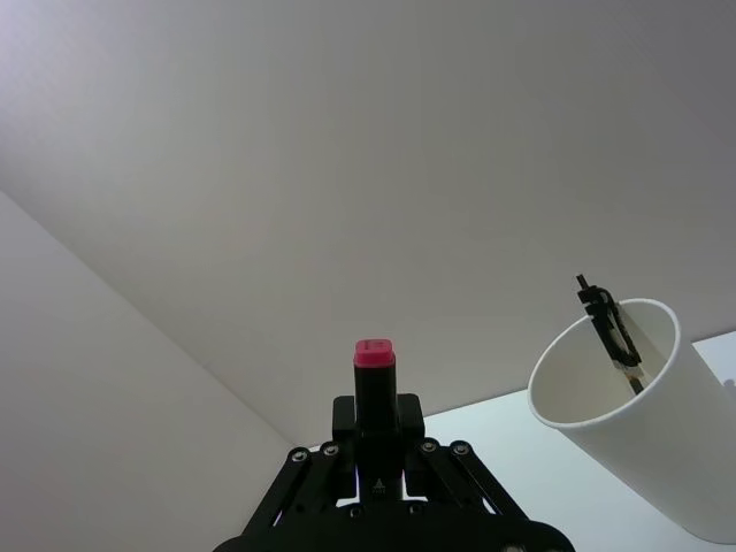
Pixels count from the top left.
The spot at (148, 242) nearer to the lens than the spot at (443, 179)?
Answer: Nope.
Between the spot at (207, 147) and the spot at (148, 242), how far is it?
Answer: 251mm.
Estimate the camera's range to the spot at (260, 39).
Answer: 362mm.
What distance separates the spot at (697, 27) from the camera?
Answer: 237mm.
